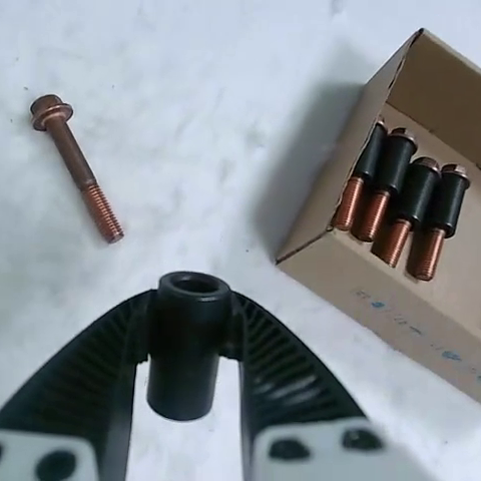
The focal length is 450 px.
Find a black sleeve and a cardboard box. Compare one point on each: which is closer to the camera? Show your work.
Black sleeve: pixel (187, 371), depth ~ 12.3 cm
Cardboard box: pixel (406, 311), depth ~ 20.5 cm
Compare the depths: 12.3 < 20.5
Closer to the camera: black sleeve
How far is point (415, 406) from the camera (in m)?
0.23
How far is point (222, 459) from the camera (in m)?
0.19
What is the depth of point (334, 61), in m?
0.29
